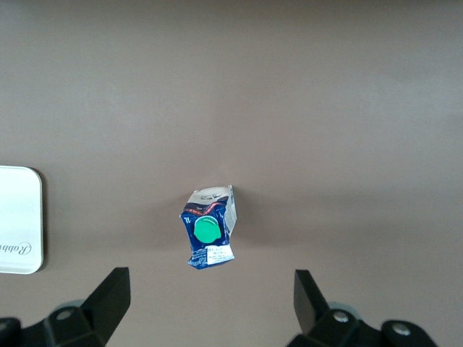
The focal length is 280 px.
| jaw tips to the green cap forward along the tool axis | 18.7 centimeters |
| the green cap lateral offset from the gripper axis | 2.1 centimeters left |
